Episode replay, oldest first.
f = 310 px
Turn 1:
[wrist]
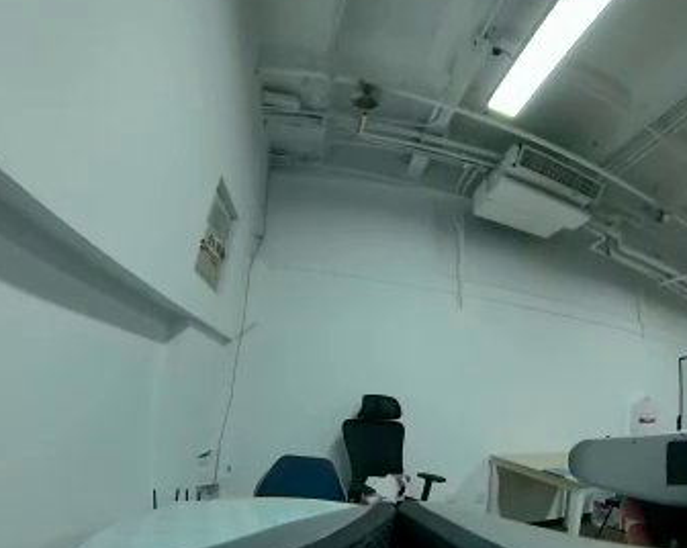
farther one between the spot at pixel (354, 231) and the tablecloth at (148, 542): the spot at pixel (354, 231)
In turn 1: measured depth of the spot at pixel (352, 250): 252 centimetres
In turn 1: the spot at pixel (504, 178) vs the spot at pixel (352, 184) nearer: the spot at pixel (504, 178)
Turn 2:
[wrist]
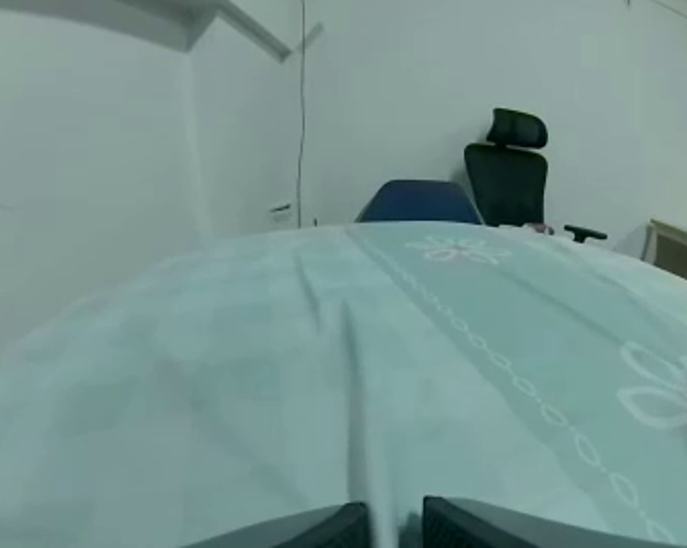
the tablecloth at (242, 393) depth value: 17 centimetres
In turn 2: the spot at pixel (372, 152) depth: 163 centimetres
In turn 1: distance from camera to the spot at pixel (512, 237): 279 centimetres
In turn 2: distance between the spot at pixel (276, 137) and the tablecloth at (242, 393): 153 centimetres
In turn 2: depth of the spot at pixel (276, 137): 149 centimetres
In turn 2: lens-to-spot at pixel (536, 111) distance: 142 centimetres
